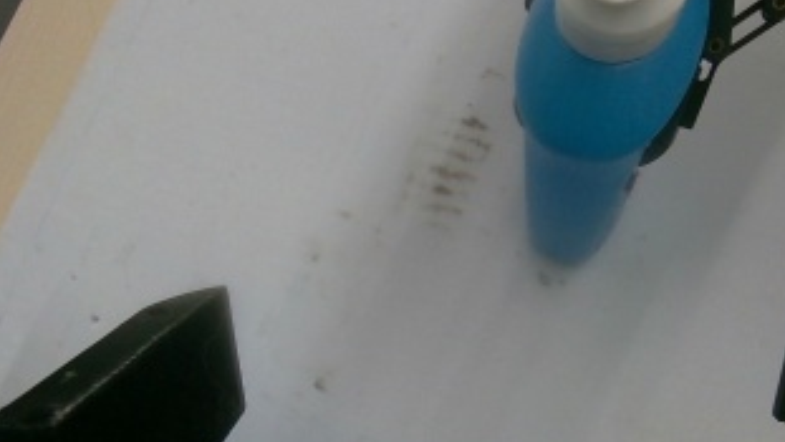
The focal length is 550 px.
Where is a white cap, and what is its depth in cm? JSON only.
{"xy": [617, 18], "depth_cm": 13.0}
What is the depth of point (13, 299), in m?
0.35
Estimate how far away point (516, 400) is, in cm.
31.0
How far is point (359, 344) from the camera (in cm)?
32.4
